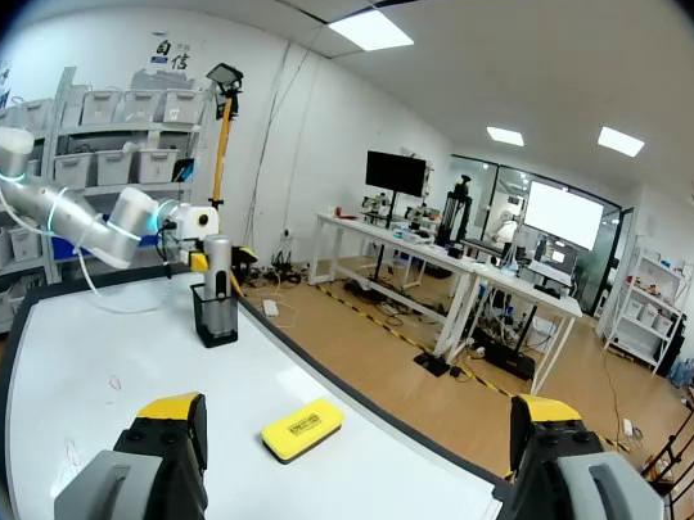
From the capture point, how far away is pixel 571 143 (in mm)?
2807

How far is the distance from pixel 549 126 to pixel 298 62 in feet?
11.26

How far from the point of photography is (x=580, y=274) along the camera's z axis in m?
3.98

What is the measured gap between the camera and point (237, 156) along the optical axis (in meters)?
2.39

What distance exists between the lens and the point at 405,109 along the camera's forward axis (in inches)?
157.87

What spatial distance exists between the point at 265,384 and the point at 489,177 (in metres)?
6.01

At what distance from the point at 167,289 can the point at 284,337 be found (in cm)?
36.4

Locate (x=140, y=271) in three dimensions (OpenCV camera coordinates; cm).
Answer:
(-62.0, 2.0, 64.1)

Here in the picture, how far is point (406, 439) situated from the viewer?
1.019 ft

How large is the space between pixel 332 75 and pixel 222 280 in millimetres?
3379

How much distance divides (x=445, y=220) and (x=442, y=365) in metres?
2.69

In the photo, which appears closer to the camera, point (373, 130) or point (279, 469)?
point (279, 469)

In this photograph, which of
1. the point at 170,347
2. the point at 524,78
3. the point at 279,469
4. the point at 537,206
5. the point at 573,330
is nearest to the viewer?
the point at 279,469

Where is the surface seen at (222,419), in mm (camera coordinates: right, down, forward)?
(-171, 210, 291)

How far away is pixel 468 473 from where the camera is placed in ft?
0.82

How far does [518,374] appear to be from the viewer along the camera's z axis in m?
1.70

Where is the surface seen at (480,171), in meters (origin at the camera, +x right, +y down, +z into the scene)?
(2.860, -1.991, 5.192)

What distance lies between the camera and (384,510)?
0.20 metres

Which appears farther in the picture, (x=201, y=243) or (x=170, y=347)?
(x=201, y=243)

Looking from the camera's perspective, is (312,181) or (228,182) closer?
(228,182)

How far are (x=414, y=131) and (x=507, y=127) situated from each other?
1.63 m

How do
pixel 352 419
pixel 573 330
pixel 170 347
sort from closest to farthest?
pixel 352 419 → pixel 170 347 → pixel 573 330

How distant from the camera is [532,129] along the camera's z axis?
10.097 ft
